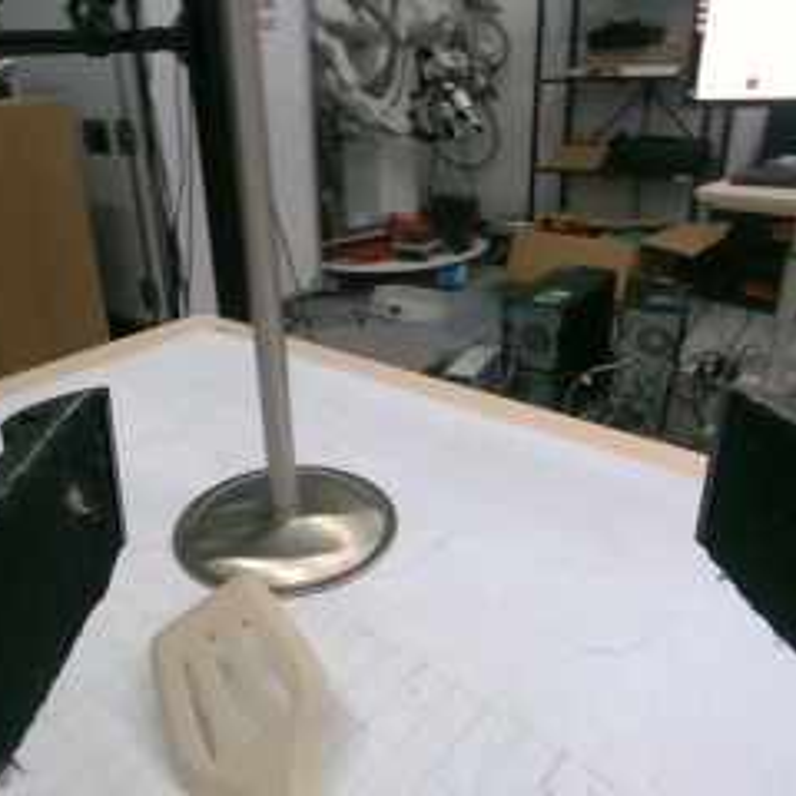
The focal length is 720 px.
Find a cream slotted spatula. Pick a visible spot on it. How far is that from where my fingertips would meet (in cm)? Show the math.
Where the fingertips would meet: at (391, 439), depth ≈ 11.2 cm
Cream slotted spatula: at (233, 664), depth ≈ 35.1 cm
Forward = object depth − fingertip depth = 35.1 − 11.2 = 23.9 cm
Right of the fingertips ≈ -5.8 cm
Down from the fingertips ≈ 12.4 cm
Distance = √(forward² + right² + down²) = √(23.9² + (-5.8)² + 12.4²) = 27.5 cm
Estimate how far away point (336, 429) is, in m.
0.613
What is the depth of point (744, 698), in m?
0.338
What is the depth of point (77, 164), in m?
2.015
